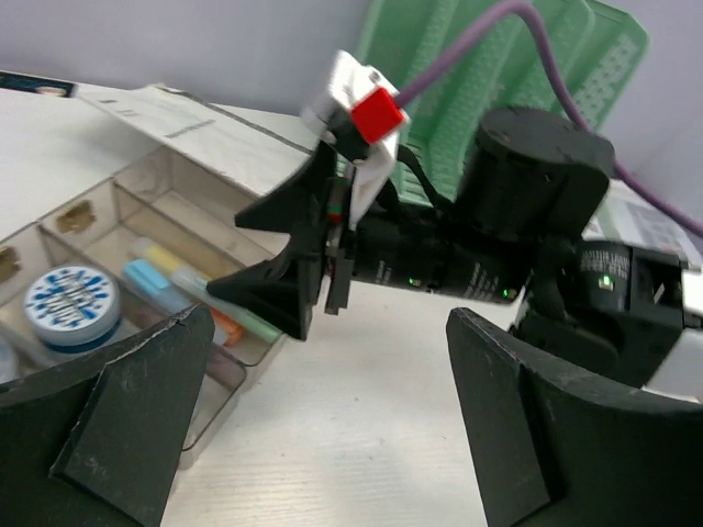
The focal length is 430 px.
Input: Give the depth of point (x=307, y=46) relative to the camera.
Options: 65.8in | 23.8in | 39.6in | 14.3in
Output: 23.8in
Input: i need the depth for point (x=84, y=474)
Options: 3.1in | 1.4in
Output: 3.1in
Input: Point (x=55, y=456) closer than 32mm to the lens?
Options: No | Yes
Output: No
